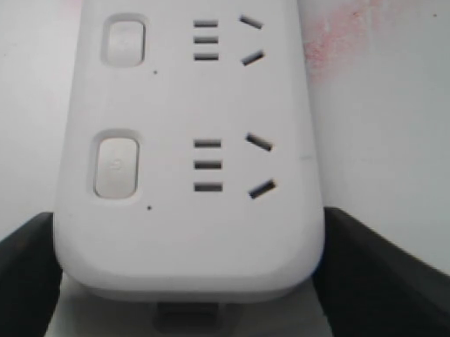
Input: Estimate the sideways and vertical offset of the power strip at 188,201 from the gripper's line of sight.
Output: left 0.1 cm; up 2.3 cm
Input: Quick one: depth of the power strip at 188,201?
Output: ~10.3 cm
